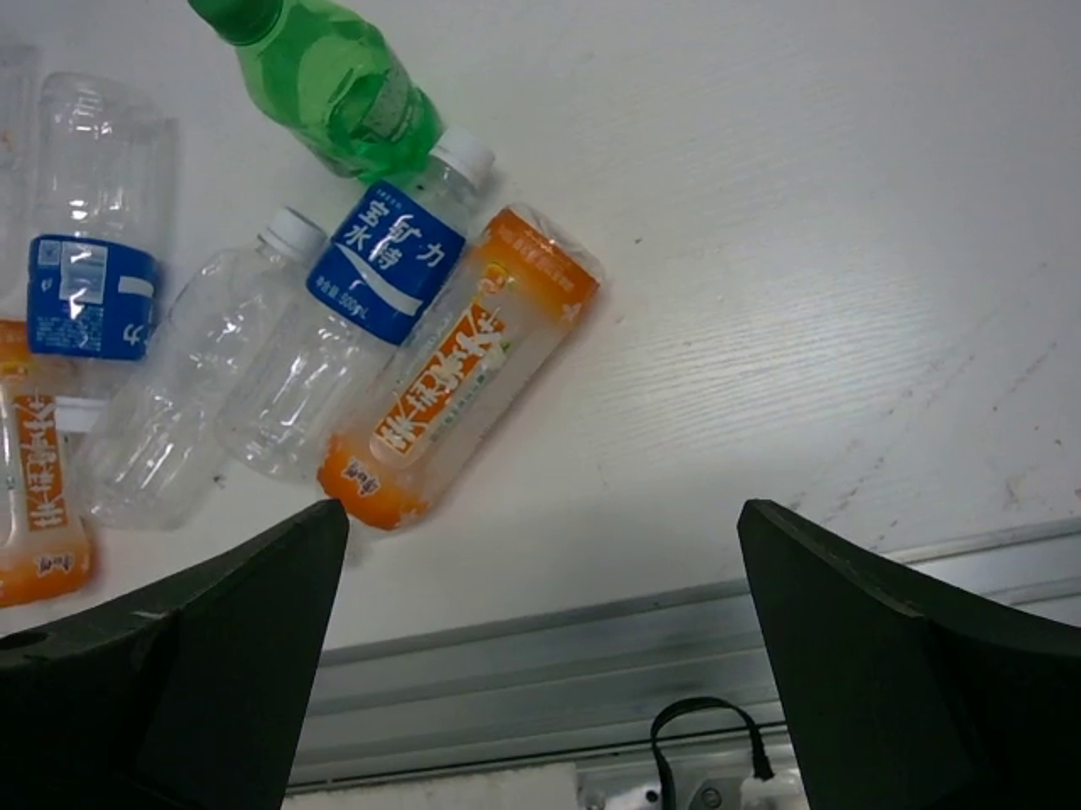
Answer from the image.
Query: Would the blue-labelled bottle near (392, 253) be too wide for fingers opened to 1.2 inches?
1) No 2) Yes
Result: 2)
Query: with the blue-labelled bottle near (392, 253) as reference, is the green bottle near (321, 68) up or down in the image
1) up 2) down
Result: 1)
